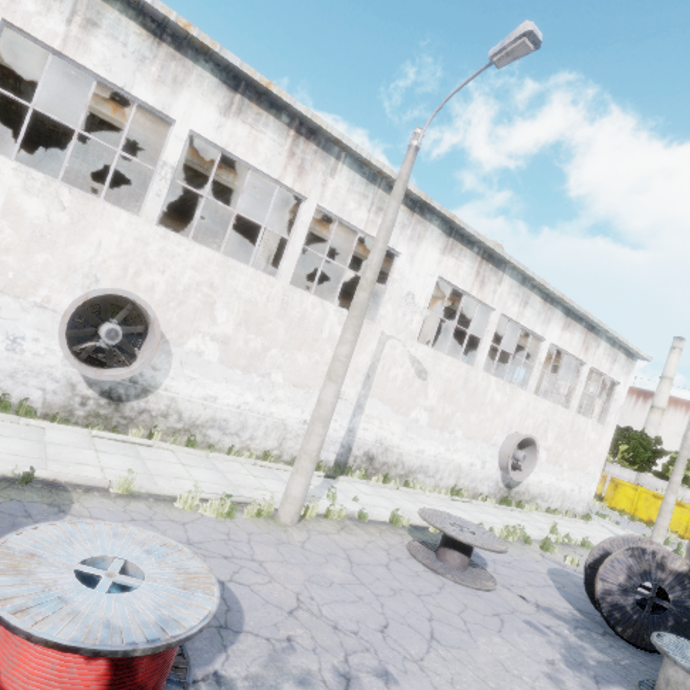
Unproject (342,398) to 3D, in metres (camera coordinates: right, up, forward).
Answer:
(-0.12, -1.82, 15.48)

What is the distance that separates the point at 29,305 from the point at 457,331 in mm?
32207

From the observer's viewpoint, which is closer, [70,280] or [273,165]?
[70,280]

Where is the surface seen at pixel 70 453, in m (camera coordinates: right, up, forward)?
(-5.65, -2.22, 9.00)

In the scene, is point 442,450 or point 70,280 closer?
point 70,280

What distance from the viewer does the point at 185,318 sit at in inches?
476

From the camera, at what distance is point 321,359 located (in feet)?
48.5

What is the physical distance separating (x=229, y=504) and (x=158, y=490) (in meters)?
1.40

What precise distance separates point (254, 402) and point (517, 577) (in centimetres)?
838

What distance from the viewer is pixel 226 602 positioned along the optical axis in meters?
5.85

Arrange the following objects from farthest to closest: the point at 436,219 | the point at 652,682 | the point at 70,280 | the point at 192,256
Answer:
the point at 436,219 → the point at 192,256 → the point at 70,280 → the point at 652,682

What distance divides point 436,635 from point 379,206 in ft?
40.3

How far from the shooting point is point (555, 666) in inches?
292

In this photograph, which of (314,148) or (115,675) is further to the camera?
(314,148)

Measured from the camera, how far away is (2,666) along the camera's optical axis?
3324mm

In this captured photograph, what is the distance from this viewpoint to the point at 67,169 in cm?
2511

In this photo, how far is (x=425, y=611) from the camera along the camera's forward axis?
769 cm

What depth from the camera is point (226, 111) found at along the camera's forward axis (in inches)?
472

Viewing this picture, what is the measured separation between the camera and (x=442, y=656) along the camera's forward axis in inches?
254

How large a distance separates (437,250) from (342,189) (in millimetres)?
4617

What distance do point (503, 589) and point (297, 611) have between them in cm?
590

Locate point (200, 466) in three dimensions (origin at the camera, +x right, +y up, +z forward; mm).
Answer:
(-3662, -3059, 11229)

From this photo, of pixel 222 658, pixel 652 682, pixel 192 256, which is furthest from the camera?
pixel 192 256
